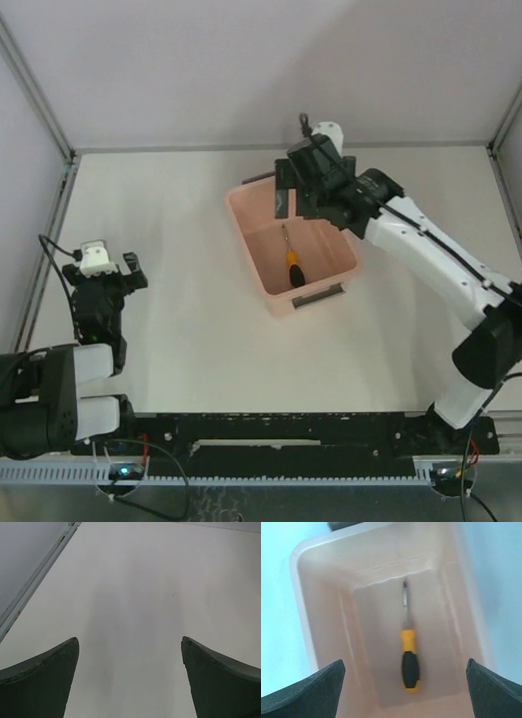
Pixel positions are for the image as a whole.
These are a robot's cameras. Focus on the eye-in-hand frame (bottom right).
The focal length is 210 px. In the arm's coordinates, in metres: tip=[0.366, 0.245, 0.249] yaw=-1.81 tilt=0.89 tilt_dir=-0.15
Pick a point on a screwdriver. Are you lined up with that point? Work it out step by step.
Screwdriver: pixel (409, 664)
Going straight down, the gripper lands at: (419, 649)
Gap right in the image ≈ -0.017 m
Gap up in the image ≈ -0.027 m
Image right, in the arm's axes = (cos(yaw), sin(yaw)) = (cos(-1.81), sin(-1.81)) = (-0.237, -0.972)
Image up, in the arm's axes = (-sin(yaw), cos(yaw)) = (0.972, -0.237)
Move = gap right * image right + gap up * image up = -0.017 * (-0.237, -0.972) + (-0.027) * (0.972, -0.237) = (-0.022, 0.023) m
Goal = tip + move = (0.366, 0.245) + (-0.022, 0.023) = (0.344, 0.268) m
Length of the move = sqrt((-0.022)^2 + 0.023^2) = 0.032 m
Lined up (within 0.02 m)? 0.032 >= 0.02, so no
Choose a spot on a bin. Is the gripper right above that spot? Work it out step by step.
Bin: pixel (323, 603)
Going straight down, the gripper lands at: (419, 649)
Gap right in the image ≈ -0.134 m
Gap up in the image ≈ 0.068 m
Image right, in the arm's axes = (cos(yaw), sin(yaw)) = (cos(-1.81), sin(-1.81)) = (-0.237, -0.972)
Image up, in the arm's axes = (-sin(yaw), cos(yaw)) = (0.972, -0.237)
Move = gap right * image right + gap up * image up = -0.134 * (-0.237, -0.972) + 0.068 * (0.972, -0.237) = (0.098, 0.114) m
Goal = tip + move = (0.366, 0.245) + (0.098, 0.114) = (0.464, 0.359) m
Length of the move = sqrt(0.098^2 + 0.114^2) = 0.150 m
Lined up (within 0.02 m)? 0.150 >= 0.02, so no
